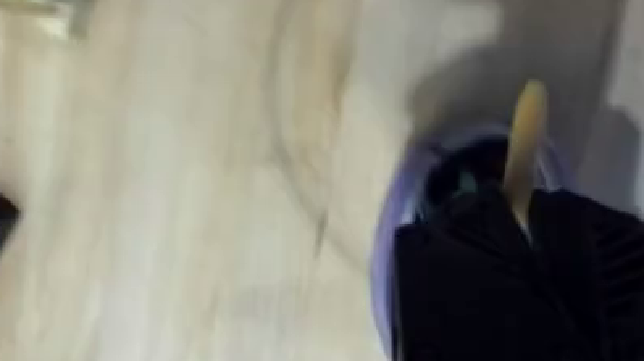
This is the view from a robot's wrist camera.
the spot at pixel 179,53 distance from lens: 361 millimeters
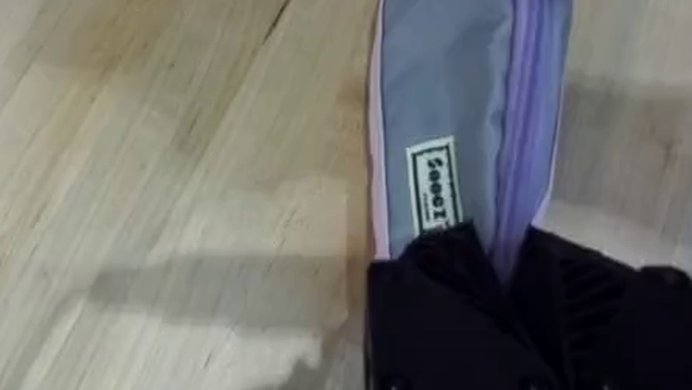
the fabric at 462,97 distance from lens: 196 millimeters
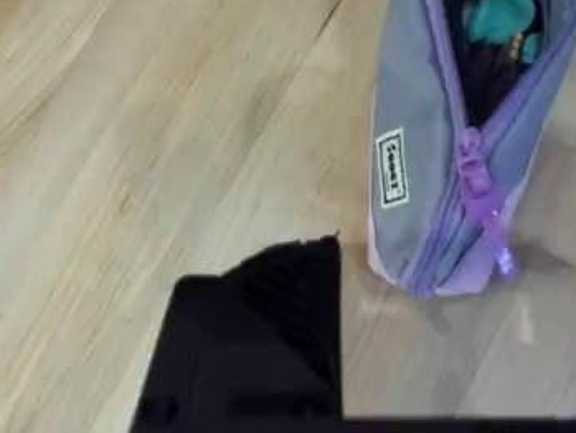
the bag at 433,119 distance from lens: 283 millimeters
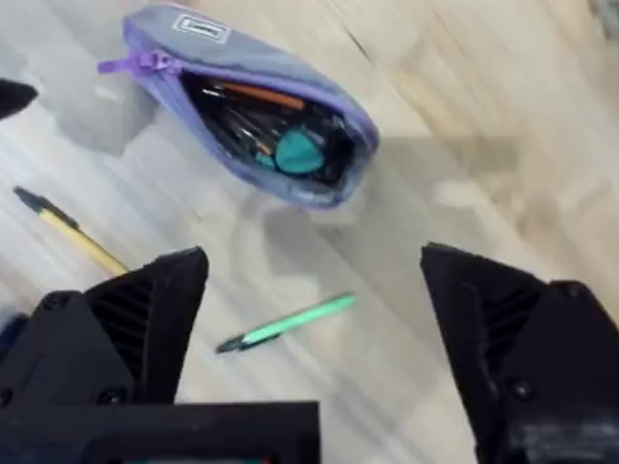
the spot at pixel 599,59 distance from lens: 399 millimeters
